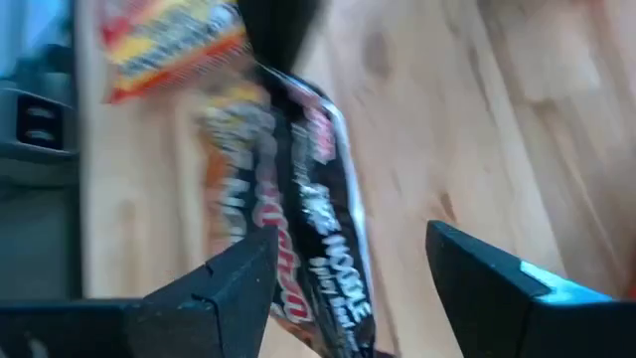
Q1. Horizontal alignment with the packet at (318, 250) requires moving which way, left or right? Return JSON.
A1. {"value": "left"}

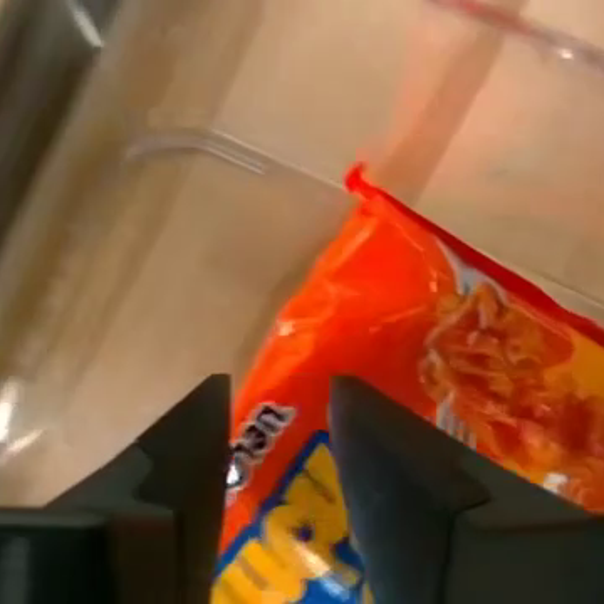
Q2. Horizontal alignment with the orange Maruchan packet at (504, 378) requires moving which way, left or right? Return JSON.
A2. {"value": "right"}

